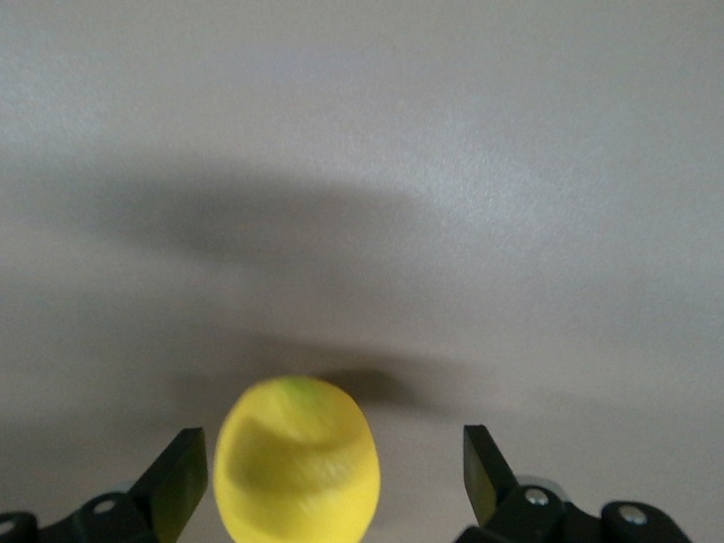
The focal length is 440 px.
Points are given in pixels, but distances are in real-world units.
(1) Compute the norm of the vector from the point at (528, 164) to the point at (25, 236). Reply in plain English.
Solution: Just about 19 cm.
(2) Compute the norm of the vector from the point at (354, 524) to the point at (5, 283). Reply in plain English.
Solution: Just about 16 cm.
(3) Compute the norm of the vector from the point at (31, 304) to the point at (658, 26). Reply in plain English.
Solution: Just about 26 cm.
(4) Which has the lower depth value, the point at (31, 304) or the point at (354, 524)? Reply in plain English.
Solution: The point at (354, 524) is nearer.
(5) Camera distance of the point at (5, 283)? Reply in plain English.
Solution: 17 cm.
